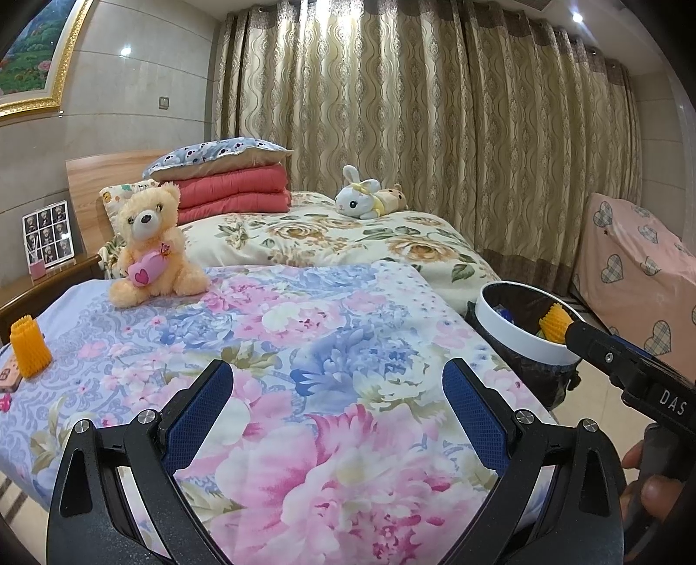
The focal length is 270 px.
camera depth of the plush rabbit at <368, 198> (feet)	3.1
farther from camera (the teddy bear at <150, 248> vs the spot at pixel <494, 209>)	spot at pixel <494, 209>
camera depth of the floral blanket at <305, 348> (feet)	1.0
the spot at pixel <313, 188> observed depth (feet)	5.5
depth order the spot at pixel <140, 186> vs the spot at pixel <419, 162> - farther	spot at pixel <419, 162>
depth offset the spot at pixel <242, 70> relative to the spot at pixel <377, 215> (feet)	1.5
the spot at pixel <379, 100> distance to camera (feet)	4.6
